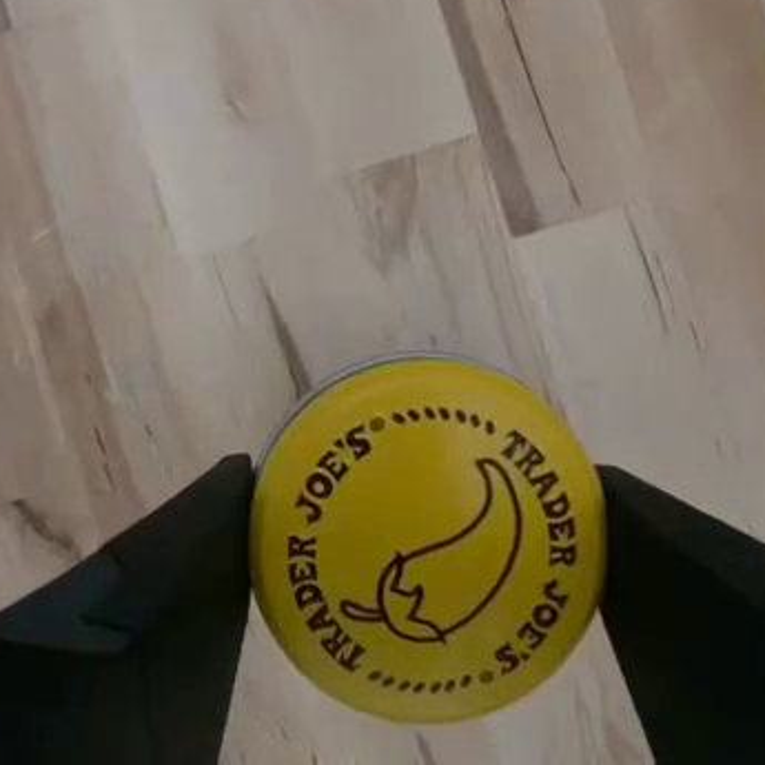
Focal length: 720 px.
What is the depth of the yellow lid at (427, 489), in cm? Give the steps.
True span ≈ 4.8 cm
Edges: (427, 358), (427, 719)
Span in pixels = 719 - 358 = 361 px
Depth = focal length × true span / span in pixels = 720 × 4.8 / 361 = 9.6 cm
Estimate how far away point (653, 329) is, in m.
0.204
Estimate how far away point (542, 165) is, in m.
0.203
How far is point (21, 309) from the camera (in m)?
0.201
